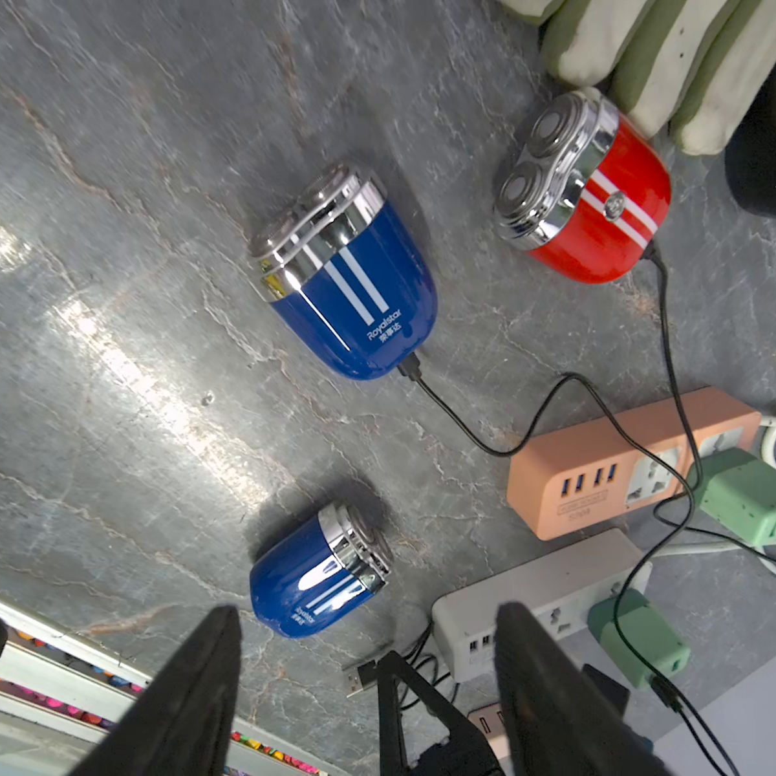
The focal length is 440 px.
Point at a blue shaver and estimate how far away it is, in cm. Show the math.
Location: (348, 276)
Edge pixels: (291, 204), (419, 345)
Apparent size = sqrt((419 - 291)**2 + (345 - 204)**2) = 190 px
Physical size ~ 6.8 cm
Depth = focal length * physical size / apparent size = 440 * 6.8 / 190 = 15.7 cm
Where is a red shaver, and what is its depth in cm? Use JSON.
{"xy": [588, 195], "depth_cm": 16.4}
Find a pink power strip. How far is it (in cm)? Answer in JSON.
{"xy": [626, 457], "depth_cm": 24.6}
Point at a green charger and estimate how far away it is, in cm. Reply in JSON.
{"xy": [746, 496], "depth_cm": 24.4}
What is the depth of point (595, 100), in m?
0.156
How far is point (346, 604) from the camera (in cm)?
22.1
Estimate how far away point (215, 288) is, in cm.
17.1
